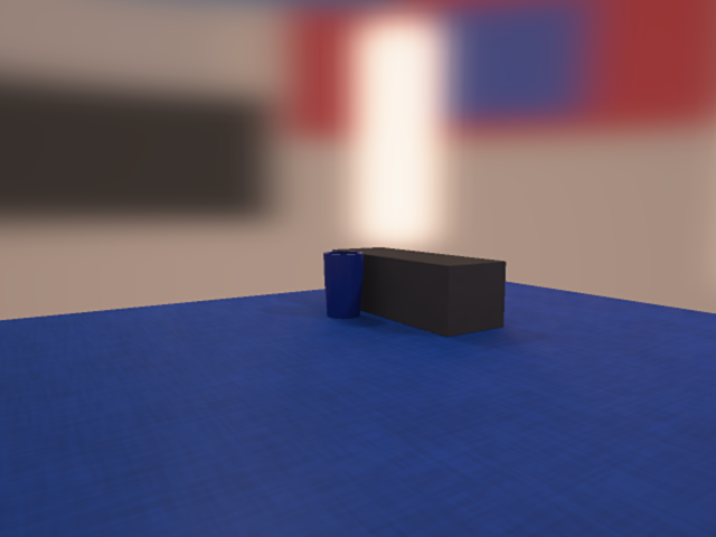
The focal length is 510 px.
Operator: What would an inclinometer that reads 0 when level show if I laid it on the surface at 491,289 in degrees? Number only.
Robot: 90
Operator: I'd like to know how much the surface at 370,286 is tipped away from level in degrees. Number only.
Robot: 90
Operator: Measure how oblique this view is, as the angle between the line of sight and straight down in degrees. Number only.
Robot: 83
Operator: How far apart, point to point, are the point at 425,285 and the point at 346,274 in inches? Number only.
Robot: 4.2
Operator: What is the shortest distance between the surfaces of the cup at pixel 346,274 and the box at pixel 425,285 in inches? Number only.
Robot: 0.4
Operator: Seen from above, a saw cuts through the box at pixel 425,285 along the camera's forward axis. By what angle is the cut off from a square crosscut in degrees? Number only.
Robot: 57
